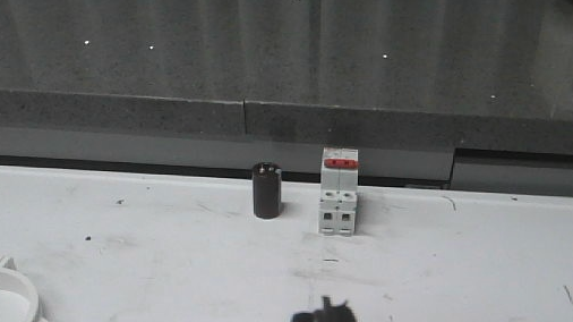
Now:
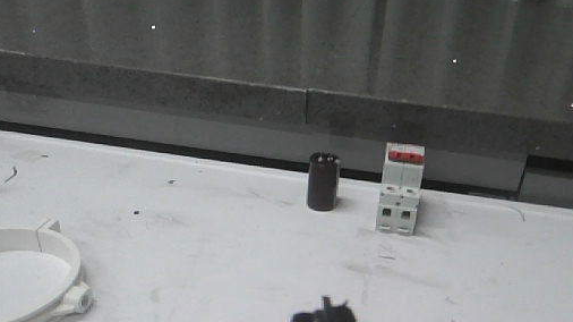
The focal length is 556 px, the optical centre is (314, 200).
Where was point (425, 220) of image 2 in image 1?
[365, 218]
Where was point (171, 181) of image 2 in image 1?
[119, 202]
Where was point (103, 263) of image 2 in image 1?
[60, 295]
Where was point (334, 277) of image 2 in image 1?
[283, 285]
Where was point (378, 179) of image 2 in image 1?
[318, 181]
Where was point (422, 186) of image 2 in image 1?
[361, 184]
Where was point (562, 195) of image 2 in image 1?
[489, 181]
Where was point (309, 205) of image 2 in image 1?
[255, 214]
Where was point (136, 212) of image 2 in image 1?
[88, 238]
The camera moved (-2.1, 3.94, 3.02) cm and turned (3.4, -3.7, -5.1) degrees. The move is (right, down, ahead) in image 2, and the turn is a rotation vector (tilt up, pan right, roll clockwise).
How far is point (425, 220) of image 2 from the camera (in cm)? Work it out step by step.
Same point in image 1: (365, 218)
Lens distortion: small
Without the rotation = (365, 218) rotated by (-3.4, 3.7, 5.1) degrees = (398, 258)
Parallax in y = 258 - 220 = 38 px
Pixels from centre = 258 - 200 = 58 px
Depth = (focal length * move down - pixels from centre * move ahead) / parallax = (556 * 3.94 - 58 * 3.02) / 38 = (2190.64 - 175.16) / 38 = 2015.48 / 38 = 53.0 cm
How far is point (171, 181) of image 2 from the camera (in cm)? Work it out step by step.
Same point in image 1: (119, 202)
Lens distortion: small
Without the rotation = (119, 202) rotated by (-3.4, 3.7, 5.1) degrees = (157, 219)
Parallax in y = 219 - 181 = 38 px
Pixels from centre = 219 - 200 = 19 px
Depth = (focal length * move down - pixels from centre * move ahead) / parallax = (556 * 3.94 - 19 * 3.02) / 38 = (2190.64 - 57.38) / 38 = 2133.26 / 38 = 56.1 cm
